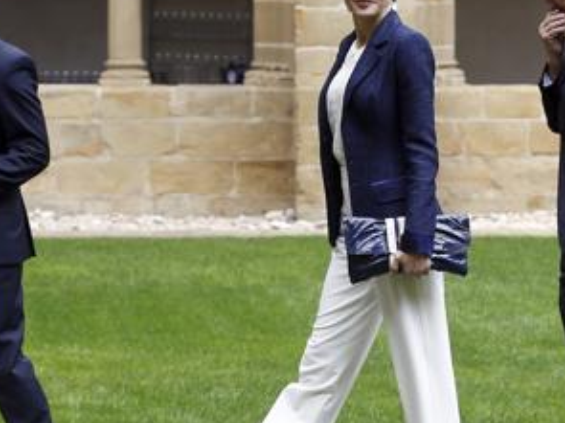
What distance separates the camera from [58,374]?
20.2m

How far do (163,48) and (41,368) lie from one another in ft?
74.5

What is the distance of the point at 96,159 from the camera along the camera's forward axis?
32610 mm

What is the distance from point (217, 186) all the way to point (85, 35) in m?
10.9

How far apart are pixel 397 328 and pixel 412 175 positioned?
1.31 feet

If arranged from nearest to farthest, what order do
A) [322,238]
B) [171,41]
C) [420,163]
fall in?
[420,163]
[322,238]
[171,41]

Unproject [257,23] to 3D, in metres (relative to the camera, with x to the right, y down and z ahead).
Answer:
(-0.16, -1.20, 33.28)

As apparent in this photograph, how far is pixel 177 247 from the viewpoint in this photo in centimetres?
2862

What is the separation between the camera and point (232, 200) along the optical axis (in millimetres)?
32819

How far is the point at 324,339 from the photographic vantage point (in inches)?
525

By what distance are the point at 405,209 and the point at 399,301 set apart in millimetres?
233

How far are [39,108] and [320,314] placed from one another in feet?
4.92

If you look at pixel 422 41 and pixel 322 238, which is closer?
pixel 422 41

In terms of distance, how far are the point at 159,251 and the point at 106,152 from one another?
14.7ft

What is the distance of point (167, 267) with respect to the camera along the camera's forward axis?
26.9m

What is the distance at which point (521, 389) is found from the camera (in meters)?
19.2

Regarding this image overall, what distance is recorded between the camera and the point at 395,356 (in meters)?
13.2

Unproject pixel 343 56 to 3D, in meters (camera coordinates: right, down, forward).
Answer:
(0.16, -0.40, 13.47)

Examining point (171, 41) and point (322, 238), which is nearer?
point (322, 238)

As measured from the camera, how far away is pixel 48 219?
106 ft

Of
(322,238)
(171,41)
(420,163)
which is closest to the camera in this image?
(420,163)

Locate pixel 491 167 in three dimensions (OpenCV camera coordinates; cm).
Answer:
(130, -27, 3227)

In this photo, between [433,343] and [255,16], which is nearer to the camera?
[433,343]
